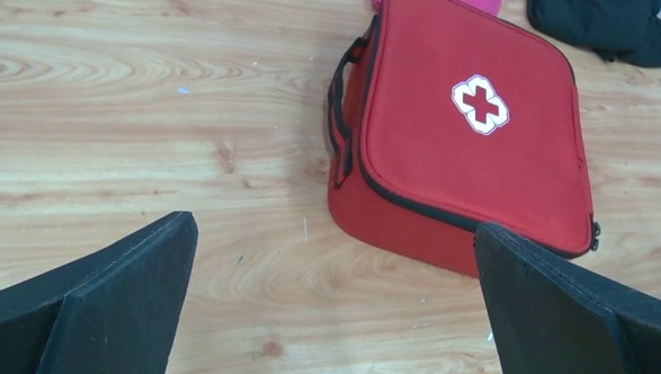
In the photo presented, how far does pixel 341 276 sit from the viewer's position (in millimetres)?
424

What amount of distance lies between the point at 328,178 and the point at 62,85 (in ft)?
0.814

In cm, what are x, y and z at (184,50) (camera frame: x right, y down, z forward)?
(-14.4, -13.5, 47.4)

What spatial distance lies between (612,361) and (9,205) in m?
0.405

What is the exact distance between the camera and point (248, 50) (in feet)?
1.641

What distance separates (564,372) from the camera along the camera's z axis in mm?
92

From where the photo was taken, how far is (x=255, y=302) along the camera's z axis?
39.1 centimetres

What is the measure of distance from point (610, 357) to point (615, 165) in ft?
2.046

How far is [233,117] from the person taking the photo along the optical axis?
1.508ft

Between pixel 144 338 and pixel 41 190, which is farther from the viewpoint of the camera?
pixel 41 190

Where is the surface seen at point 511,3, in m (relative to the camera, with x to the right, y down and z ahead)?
(0.265, -0.268, 0.696)

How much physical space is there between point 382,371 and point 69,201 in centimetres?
28.3

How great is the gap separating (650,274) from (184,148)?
1.709ft

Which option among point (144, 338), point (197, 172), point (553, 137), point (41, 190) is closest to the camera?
point (144, 338)

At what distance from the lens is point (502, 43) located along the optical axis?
48.5cm

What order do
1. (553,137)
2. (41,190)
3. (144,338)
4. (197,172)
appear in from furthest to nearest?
(553,137) → (197,172) → (41,190) → (144,338)

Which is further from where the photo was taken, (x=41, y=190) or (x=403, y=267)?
(x=403, y=267)

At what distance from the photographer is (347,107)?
1.480 feet

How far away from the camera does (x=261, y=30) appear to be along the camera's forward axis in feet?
1.698

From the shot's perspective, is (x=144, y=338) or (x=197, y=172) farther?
(x=197, y=172)

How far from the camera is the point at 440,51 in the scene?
44.9 centimetres

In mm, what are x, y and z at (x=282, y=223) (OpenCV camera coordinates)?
(-42, 32, 429)

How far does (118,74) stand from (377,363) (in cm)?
34.0
